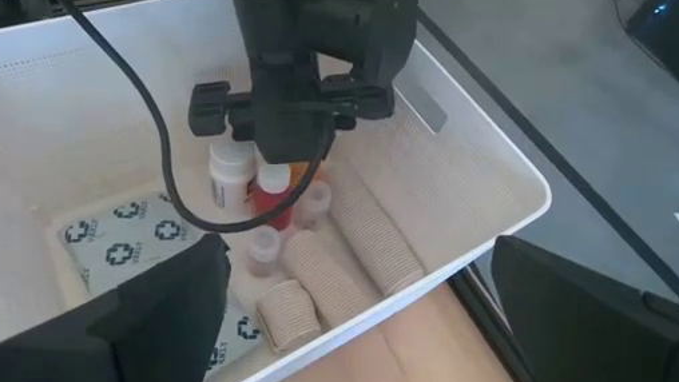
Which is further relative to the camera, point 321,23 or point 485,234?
point 485,234

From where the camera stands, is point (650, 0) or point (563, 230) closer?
point (563, 230)

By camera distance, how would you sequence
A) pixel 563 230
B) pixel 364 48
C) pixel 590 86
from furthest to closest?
1. pixel 590 86
2. pixel 563 230
3. pixel 364 48

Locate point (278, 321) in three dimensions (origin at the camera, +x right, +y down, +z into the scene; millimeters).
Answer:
(-55, 118, 392)

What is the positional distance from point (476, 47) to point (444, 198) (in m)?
1.996

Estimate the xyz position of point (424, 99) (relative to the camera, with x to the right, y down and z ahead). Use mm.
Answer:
(71, -77, 371)

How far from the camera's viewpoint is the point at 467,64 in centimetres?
206.8

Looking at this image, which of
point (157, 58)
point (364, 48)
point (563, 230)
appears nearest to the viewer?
point (364, 48)

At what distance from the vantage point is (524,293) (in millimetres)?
95

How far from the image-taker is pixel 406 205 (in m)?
0.419

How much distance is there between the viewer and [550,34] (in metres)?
2.311

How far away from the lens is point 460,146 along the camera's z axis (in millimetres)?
355

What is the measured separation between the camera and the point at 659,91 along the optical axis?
7.187 feet

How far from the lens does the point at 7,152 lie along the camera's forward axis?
0.336 metres

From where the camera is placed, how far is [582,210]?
66.92 inches

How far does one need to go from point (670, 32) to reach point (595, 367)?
2.857 m

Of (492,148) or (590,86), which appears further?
(590,86)

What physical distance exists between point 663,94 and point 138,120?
100.54 inches

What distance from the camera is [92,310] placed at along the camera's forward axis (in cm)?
6.6

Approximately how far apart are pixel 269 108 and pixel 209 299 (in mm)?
239

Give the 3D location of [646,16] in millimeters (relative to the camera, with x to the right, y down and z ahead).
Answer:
(1615, -920, 2347)

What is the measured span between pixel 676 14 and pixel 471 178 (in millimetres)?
2598

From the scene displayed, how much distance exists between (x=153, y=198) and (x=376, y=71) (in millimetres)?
274
